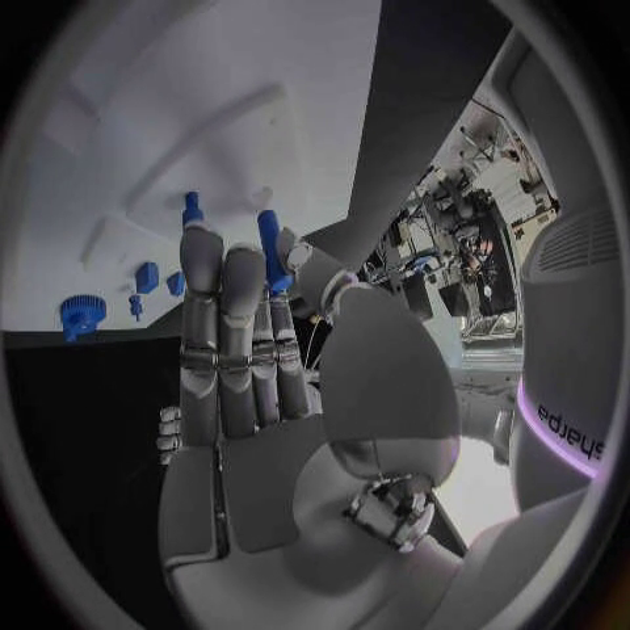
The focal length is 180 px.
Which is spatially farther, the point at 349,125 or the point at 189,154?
the point at 349,125

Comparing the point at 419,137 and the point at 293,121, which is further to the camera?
the point at 419,137

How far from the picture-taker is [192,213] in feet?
0.272

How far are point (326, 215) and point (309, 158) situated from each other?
0.088 meters

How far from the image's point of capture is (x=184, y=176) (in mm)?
76

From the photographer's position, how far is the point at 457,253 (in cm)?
189.9

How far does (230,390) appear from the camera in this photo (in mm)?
77

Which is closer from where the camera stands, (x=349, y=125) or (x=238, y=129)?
(x=238, y=129)

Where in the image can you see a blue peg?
[268,246]

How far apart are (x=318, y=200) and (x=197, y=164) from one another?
0.114 metres

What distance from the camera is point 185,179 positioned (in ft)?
0.255

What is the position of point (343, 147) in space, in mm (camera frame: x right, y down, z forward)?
(24, -100, 107)

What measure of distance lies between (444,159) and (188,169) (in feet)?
6.549

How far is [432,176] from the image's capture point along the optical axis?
4.323ft

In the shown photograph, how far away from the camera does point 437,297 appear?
8.975ft

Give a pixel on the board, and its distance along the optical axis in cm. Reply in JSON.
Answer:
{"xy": [223, 146], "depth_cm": 7.3}

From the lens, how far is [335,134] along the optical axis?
95 mm

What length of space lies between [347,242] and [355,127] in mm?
220

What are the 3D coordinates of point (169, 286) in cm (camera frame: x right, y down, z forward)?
(-15.0, -2.4, 15.1)
